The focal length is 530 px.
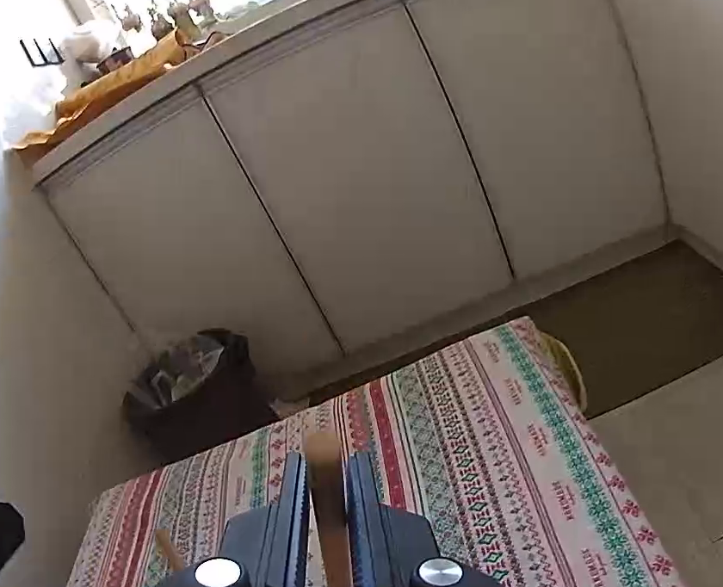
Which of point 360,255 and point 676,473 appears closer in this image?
point 676,473

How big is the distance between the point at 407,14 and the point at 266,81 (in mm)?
280

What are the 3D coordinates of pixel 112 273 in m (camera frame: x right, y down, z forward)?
(-0.519, -0.050, 1.028)

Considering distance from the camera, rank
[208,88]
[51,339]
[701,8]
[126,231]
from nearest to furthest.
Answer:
1. [701,8]
2. [51,339]
3. [208,88]
4. [126,231]

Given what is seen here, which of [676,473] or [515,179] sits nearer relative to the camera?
[676,473]

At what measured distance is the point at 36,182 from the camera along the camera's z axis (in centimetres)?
91.5

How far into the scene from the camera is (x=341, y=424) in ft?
1.866

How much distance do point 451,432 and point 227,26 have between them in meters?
1.291

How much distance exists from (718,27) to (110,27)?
147.9 cm

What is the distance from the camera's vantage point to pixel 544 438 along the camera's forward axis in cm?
43.8

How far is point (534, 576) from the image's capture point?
1.087 ft

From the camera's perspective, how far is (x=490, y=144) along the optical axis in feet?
3.163

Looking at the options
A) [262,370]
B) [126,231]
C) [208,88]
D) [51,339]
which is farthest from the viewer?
[262,370]

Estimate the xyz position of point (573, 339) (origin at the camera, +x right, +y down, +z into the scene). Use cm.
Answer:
(42.2, 8.5, 99.5)

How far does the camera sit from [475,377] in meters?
0.543

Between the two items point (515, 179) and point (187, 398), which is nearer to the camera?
point (187, 398)

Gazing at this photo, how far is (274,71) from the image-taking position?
2.900 feet

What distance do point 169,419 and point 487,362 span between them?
575 mm

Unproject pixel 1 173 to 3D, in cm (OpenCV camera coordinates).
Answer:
(-68.0, -24.8, 82.9)

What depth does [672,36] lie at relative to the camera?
716 mm

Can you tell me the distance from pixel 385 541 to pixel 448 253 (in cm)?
99.7

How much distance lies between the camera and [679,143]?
87.0 centimetres

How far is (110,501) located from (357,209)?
672mm
